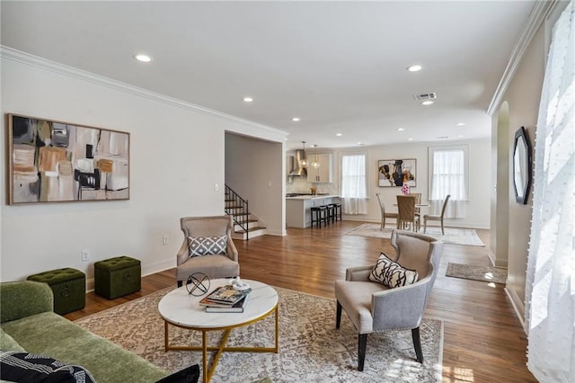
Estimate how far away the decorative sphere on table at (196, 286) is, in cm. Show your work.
Opposite edges: (185, 284), (210, 284)
Actual span ≈ 20.0 cm
Span in pixels = 210 - 185 = 25 px
Focal length ≈ 290 px
Depth = focal length · actual span / span in pixels = 290 · 20.0 / 25 = 232.0 cm
